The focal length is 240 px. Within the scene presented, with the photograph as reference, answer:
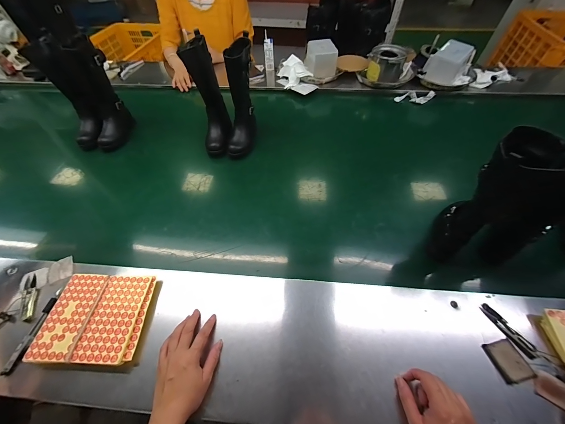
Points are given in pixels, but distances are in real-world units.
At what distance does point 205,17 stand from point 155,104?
20.14 inches

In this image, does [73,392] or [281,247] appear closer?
[281,247]

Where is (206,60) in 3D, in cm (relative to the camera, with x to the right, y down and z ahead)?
(-21.8, -43.4, 68.0)

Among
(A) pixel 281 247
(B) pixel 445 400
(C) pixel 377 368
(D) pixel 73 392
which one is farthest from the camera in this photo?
(D) pixel 73 392

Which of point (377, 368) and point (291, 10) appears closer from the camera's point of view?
point (377, 368)

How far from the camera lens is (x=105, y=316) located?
1.494 feet

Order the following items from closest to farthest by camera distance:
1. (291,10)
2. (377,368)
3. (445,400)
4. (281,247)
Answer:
(445,400) < (377,368) < (281,247) < (291,10)

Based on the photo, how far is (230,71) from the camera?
0.645 metres

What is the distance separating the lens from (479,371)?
418 millimetres

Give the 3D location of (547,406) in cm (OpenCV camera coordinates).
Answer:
(43.6, 32.0, 39.2)

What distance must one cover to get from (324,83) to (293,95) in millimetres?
146

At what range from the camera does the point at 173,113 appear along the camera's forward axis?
3.326 feet

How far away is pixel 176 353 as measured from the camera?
1.335 feet

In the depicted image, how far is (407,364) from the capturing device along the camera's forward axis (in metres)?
0.416

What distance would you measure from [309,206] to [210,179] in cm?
31.5

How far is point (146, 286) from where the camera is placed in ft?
1.618

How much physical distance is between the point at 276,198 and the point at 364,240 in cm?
26.9

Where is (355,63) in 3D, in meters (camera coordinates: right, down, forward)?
(0.327, -0.669, 1.072)

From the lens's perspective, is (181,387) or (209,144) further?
(209,144)

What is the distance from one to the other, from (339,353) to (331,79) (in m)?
1.047

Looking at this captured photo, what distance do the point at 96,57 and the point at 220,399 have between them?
98.0 cm

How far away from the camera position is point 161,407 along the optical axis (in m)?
0.360

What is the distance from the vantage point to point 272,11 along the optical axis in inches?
83.03
